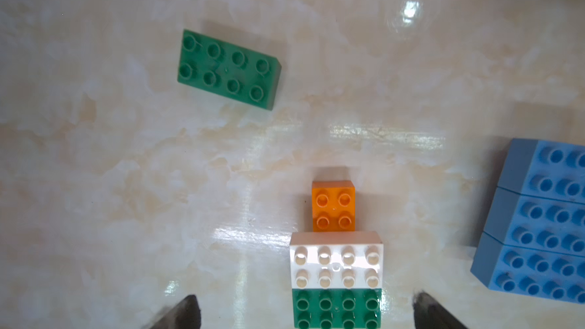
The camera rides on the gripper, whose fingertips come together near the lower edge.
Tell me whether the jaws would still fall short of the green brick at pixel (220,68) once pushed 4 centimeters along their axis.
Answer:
yes
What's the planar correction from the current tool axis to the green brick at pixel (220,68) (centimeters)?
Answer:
5.6 centimeters to the left; 8.6 centimeters up
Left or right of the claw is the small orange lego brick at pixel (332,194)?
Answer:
right
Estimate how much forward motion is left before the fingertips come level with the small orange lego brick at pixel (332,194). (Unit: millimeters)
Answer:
79 millimeters
